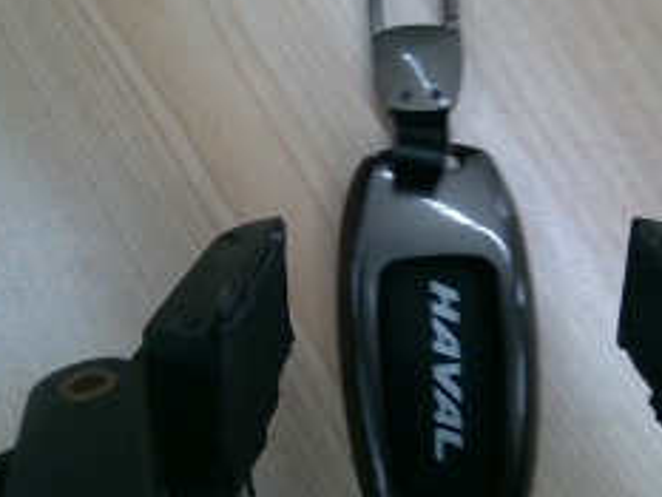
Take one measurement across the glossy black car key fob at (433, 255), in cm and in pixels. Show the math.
Actual size ≈ 3.8 cm
Endpoints: (342, 255), (524, 255)
Size in pixels = 524 − 342 = 182 px
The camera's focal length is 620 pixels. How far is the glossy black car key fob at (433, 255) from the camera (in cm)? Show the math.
Depth = focal length × actual size / size in pixels = 620 × 3.8 / 182 = 12.9 cm
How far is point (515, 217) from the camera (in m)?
0.133
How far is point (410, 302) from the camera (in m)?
0.130
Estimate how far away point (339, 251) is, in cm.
13.3
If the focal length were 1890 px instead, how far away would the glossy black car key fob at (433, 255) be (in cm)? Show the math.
Depth = focal length × actual size / size in pixels = 1890 × 3.8 / 182 = 39.5 cm
